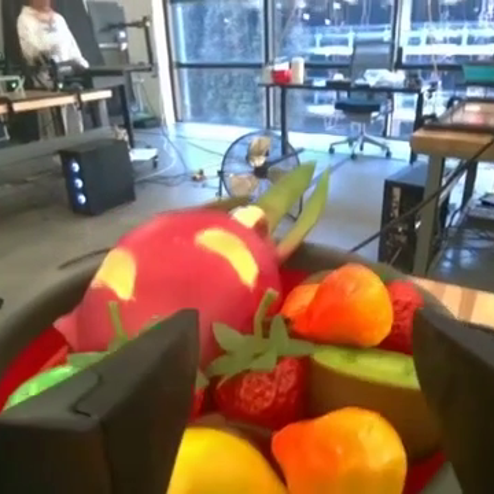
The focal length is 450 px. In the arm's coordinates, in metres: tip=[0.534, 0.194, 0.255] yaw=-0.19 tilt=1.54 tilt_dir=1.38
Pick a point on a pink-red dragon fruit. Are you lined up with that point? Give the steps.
Pink-red dragon fruit: at (181, 276)
Where the gripper would land if it went straight down: (313, 411)
Offset right in the image ~ -0.044 m
Offset up in the image ~ 0.052 m
Image right, in the arm's axes = (cos(yaw), sin(yaw)) = (cos(-0.19), sin(-0.19)) = (0.982, -0.189)
Image up, in the arm's axes = (-sin(yaw), cos(yaw)) = (0.189, 0.982)
Move = offset right * image right + offset up * image up = -0.044 * (0.982, -0.189) + 0.052 * (0.189, 0.982) = (-0.033, 0.059) m
Target = tip + move = (0.534, 0.194) + (-0.033, 0.059) = (0.501, 0.253) m
Distance to move = sqrt((-0.033)**2 + 0.059**2) = 0.068 m
Lined up (within 0.02 m)? 0.068 >= 0.02, so no
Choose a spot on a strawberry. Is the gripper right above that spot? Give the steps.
Strawberry: at (254, 384)
Where the gripper would land if it went straight down: (313, 411)
Offset right in the image ~ -0.017 m
Offset up in the image ~ 0.017 m
Image right, in the arm's axes = (cos(yaw), sin(yaw)) = (cos(-0.19), sin(-0.19)) = (0.982, -0.189)
Image up, in the arm's axes = (-sin(yaw), cos(yaw)) = (0.189, 0.982)
Move = offset right * image right + offset up * image up = -0.017 * (0.982, -0.189) + 0.017 * (0.189, 0.982) = (-0.013, 0.020) m
Target = tip + move = (0.534, 0.194) + (-0.013, 0.020) = (0.521, 0.214) m
Distance to move = sqrt((-0.013)**2 + 0.020**2) = 0.024 m
Lined up (within 0.02 m)? 0.024 >= 0.02, so no
